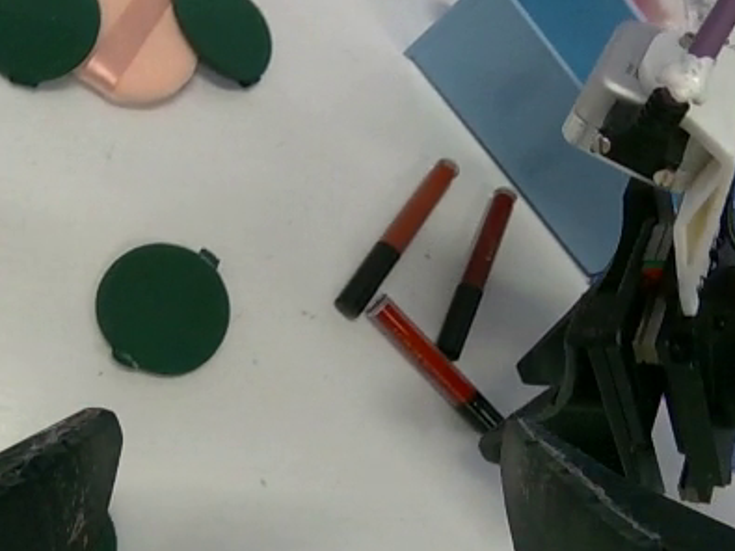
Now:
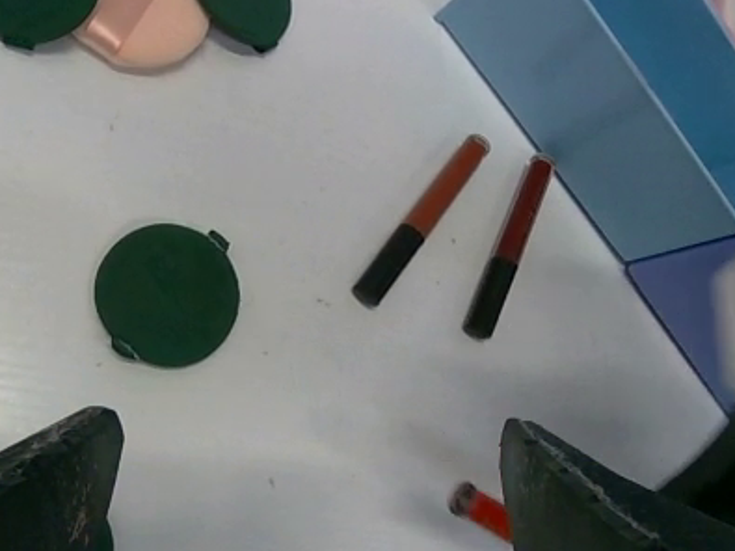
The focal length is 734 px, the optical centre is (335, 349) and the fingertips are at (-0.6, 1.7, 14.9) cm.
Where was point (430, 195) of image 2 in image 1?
[404, 214]
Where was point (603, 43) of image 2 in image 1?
[559, 74]
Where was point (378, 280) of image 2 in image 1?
[358, 293]
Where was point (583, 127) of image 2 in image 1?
[544, 150]
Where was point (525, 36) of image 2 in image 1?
[487, 68]
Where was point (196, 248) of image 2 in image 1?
[189, 265]
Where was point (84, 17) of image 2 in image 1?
[83, 58]
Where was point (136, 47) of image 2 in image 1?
[131, 83]
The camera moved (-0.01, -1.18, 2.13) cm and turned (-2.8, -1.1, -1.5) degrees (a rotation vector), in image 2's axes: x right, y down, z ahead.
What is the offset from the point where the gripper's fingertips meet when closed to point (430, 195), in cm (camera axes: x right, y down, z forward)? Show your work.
Same point in image 1: (404, 214)
Lens distortion: small, but the point shifts too little to triangulate reliably
Estimated depth ~ 32.9 cm
Right of the camera = (x - centre x) * depth / focal length = (430 - 335) * 32.9 / 734 = 4.3 cm
Down from the camera = (y - centre y) * depth / focal length = (195 - 349) * 32.9 / 734 = -6.9 cm
Offset = (right, down, depth) - fingertips = (4.3, -6.9, 32.9) - (-0.6, 1.7, 14.9) = (4.9, -8.6, 18.0) cm
Between the fingers? no
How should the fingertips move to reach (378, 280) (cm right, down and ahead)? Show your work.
Same point in image 1: (358, 293)
Lens distortion: small
With the camera's turn undone = (358, 293) rotated by (2.8, 1.1, 1.5) degrees = (374, 258)
Parallax in y = 258 - 280 = -22 px
Pixels from centre = 258 - 349 = -91 px
Depth = (focal length * move down - pixels from centre * move ahead) / parallax = (734 * (-1.18) - (-91) * 2.13) / (-22) = (-866.12 - (-193.83)) / (-22) = -672.29 / (-22) = 30.6 cm
Right of the camera = (x - centre x) * depth / focal length = (378 - 335) * 30.6 / 734 = 1.8 cm
Down from the camera = (y - centre y) * depth / focal length = (280 - 349) * 30.6 / 734 = -2.9 cm
Offset = (right, down, depth) - fingertips = (1.8, -2.9, 30.6) - (-0.6, 1.7, 14.9) = (2.4, -4.6, 15.7) cm
Between the fingers? no
